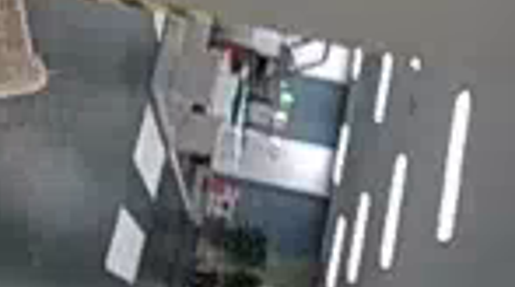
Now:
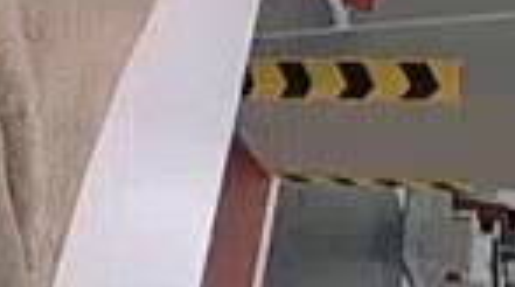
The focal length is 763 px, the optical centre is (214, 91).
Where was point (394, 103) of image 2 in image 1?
out of view
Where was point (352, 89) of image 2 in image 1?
out of view
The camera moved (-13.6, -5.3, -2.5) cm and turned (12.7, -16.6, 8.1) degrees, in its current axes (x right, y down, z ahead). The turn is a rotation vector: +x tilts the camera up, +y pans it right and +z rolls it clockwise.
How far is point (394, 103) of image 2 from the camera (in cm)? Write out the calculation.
In image 1: out of view, so can't triangulate
Estimated depth: about 230.3 cm
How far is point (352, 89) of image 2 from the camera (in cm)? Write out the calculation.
In image 1: out of view, so can't triangulate
Estimated depth: about 229.4 cm
